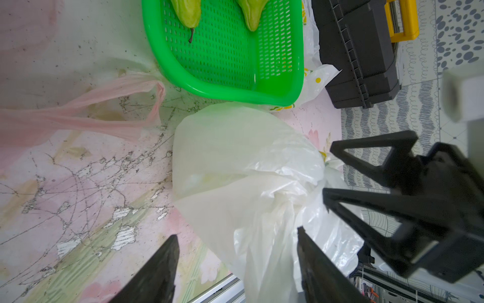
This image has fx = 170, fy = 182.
What left-right shift would put the TCP in line with the green basket at (236, 64) (millimeters)? Answer in a sentence.
=> Relative to the jaws, the side-to-side position of the green basket at (236, 64) is 5 mm to the left.
up/down in my cam frame to face the green basket at (236, 64)
Answer in a sentence.
=> As shown by the wrist cam, the gripper reaches the green basket at (236, 64) in aim by moving up.
Robot, how far forward along the gripper's pointing direction is the green basket at (236, 64) from your fingertips (millimeters)? Answer in a sentence.
=> Counting only the direction the gripper points, the green basket at (236, 64) is ahead of the jaw tips by 305 mm.
